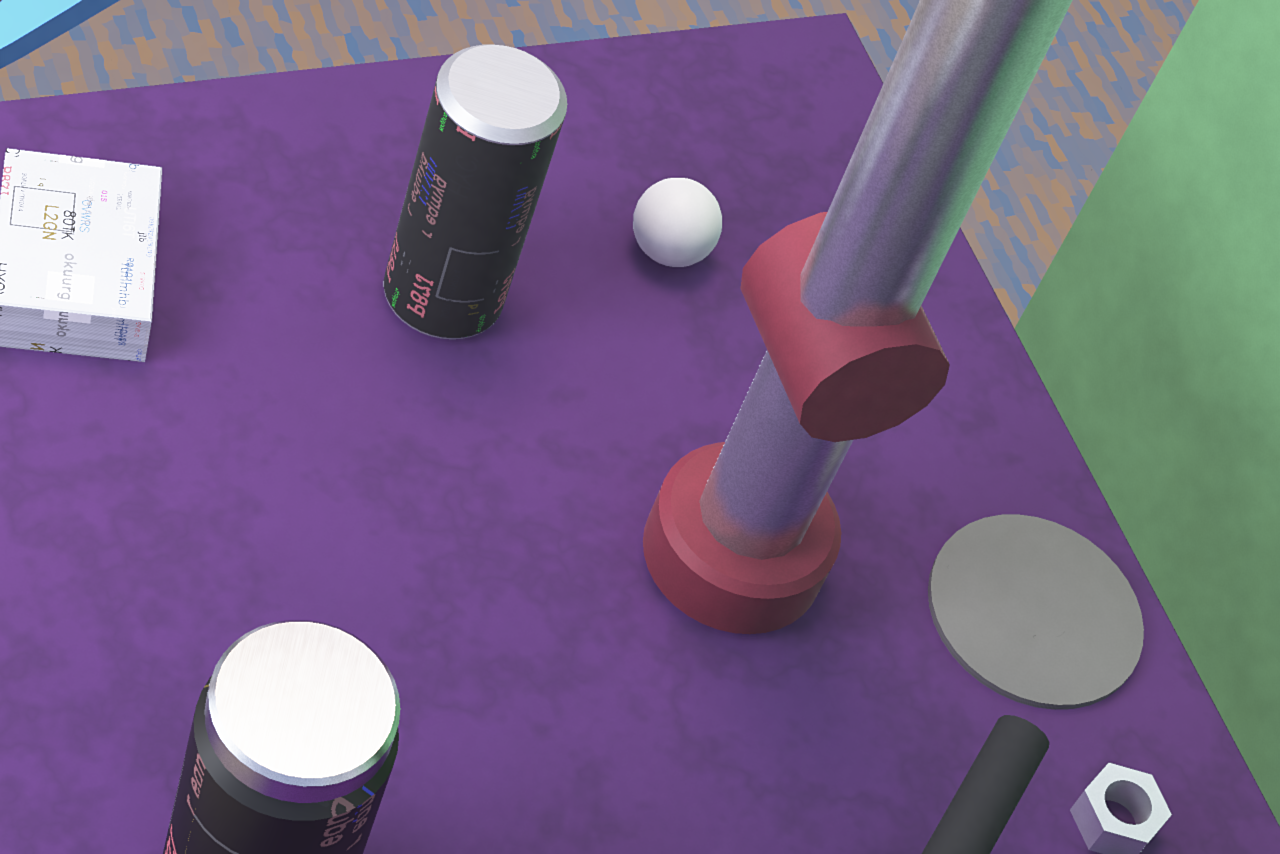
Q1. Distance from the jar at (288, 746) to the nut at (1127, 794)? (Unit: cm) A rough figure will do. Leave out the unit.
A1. 39

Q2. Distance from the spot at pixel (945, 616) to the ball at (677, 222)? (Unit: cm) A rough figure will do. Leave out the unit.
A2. 21

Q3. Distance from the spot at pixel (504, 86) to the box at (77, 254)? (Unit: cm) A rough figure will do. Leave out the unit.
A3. 19

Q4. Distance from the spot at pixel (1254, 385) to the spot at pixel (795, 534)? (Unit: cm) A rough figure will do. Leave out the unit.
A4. 48

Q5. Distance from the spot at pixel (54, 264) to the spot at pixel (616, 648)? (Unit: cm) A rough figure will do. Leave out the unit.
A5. 28

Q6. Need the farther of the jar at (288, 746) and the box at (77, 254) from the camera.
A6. box

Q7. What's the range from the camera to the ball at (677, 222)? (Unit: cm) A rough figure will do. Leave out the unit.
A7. 121

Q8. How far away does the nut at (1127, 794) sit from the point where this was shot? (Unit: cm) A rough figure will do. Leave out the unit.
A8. 112

